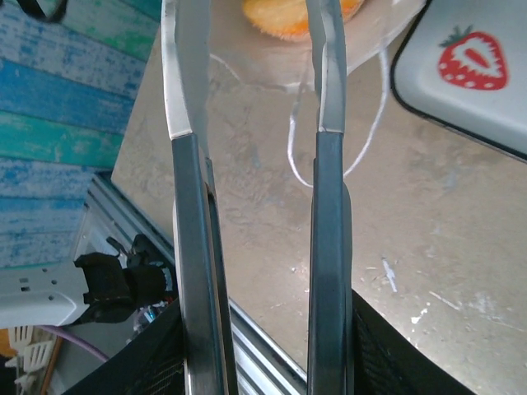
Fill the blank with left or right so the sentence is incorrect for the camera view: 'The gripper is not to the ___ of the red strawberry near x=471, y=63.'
left
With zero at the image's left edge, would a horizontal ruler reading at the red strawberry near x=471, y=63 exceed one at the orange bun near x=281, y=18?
yes
